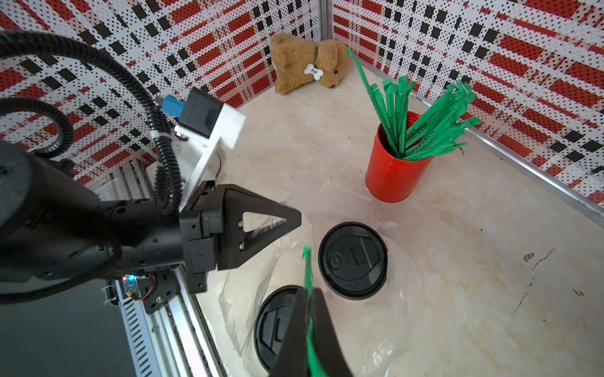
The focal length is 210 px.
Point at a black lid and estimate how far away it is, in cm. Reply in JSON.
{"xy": [353, 257], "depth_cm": 25.9}
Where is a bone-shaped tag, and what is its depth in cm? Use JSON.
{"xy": [313, 71], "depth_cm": 60.4}
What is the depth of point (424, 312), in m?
0.38
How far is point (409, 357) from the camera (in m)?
0.35
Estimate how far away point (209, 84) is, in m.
0.63
